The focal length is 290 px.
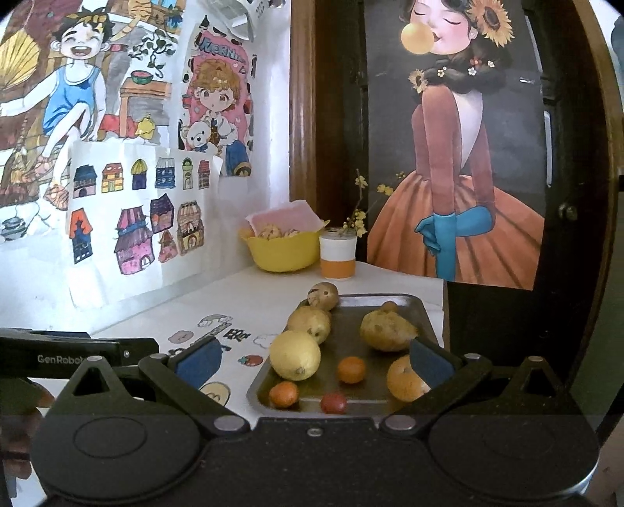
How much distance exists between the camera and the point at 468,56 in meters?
0.646

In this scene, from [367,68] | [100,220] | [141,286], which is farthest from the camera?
[367,68]

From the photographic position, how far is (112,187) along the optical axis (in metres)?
0.367

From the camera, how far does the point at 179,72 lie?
436 mm

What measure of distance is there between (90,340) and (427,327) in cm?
37.6

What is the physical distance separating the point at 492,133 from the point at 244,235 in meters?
0.779

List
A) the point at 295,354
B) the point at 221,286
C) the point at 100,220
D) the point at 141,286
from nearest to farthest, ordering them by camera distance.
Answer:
the point at 295,354, the point at 100,220, the point at 141,286, the point at 221,286

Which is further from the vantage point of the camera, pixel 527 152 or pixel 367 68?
pixel 367 68

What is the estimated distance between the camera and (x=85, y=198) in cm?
32.9

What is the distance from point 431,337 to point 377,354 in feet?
0.241

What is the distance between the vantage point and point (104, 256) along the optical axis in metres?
0.375

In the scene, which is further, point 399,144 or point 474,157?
point 399,144

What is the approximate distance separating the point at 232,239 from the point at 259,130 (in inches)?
12.25

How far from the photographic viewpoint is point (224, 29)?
50.2 cm

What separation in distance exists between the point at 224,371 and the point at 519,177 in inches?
35.88

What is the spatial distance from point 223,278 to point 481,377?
638 millimetres

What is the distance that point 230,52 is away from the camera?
0.543 meters

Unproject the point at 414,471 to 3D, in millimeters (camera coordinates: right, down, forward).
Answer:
(18, 36, 41)

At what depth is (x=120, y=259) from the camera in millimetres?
404

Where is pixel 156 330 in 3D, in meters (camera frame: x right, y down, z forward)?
(-0.247, 0.095, 0.401)

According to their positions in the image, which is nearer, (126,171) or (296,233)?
(126,171)

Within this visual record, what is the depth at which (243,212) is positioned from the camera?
0.714 meters

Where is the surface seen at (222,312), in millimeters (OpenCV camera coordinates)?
(-158, 73, 481)
